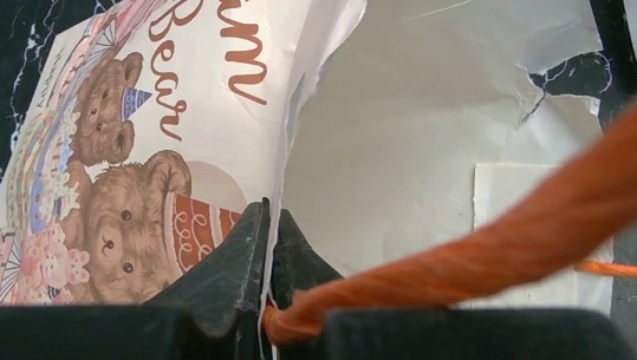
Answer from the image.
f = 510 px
How far off is the spot at pixel [283, 98] from whoever took this picture in millimetres?
Answer:
151 millimetres.
Range to the spot at pixel [78, 213] in millimetres?
Answer:
193 millimetres.
Order the spot at pixel [18, 19] and the spot at pixel [151, 261] by distance to the camera: which is closest?
Answer:
The spot at pixel [151, 261].
